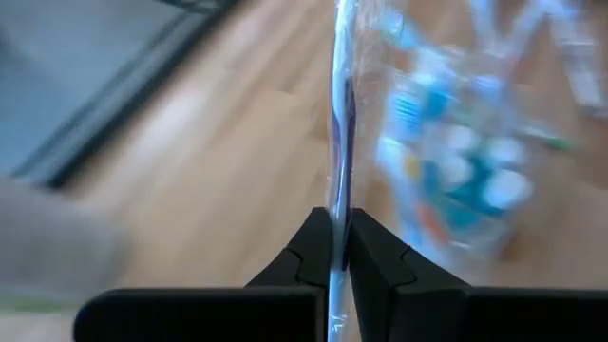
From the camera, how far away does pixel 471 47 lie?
15.55 inches

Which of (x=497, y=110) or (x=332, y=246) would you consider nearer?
(x=332, y=246)

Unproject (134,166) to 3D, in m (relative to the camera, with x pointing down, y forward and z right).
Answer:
(-0.009, 0.378, -0.212)

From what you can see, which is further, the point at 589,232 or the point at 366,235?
the point at 589,232

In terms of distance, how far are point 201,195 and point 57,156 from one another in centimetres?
19.7

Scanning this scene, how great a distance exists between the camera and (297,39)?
0.444 metres

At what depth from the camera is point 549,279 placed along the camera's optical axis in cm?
26.5

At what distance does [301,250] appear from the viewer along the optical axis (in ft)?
0.239

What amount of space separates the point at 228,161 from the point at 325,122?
0.125 m

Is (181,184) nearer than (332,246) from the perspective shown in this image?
No

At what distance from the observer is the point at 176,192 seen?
0.354 meters

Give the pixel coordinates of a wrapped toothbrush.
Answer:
(340,142)

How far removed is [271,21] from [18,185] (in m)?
0.377

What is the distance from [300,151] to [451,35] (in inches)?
10.34

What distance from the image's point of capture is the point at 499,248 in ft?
0.927

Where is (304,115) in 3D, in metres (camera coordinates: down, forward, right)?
(-0.072, 0.381, -0.002)

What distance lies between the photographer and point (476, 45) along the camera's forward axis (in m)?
0.396

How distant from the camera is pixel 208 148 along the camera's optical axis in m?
0.377
